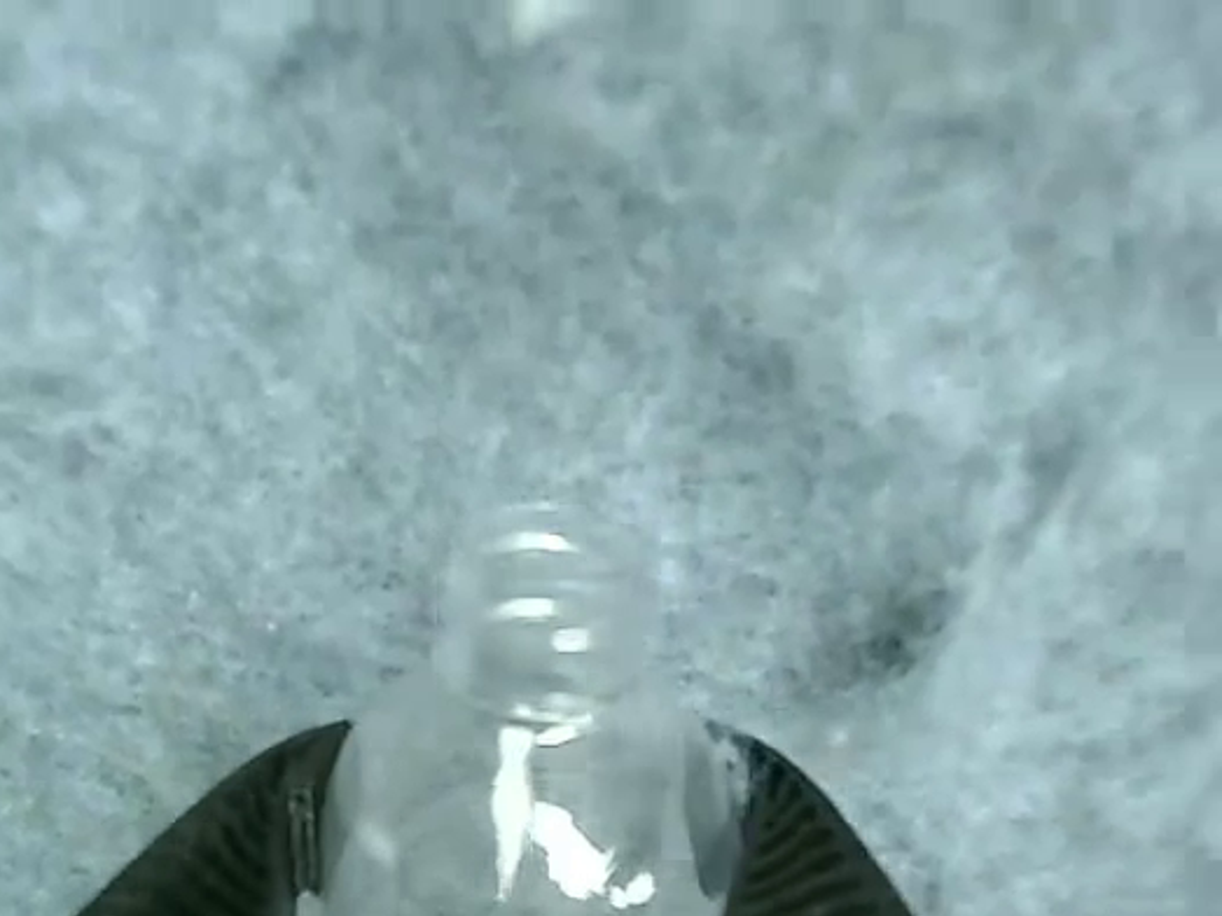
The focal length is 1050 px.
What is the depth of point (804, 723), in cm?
12.8
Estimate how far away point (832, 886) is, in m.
0.10
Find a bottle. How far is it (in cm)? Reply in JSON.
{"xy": [529, 816], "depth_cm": 10.9}
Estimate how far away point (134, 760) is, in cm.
13.5
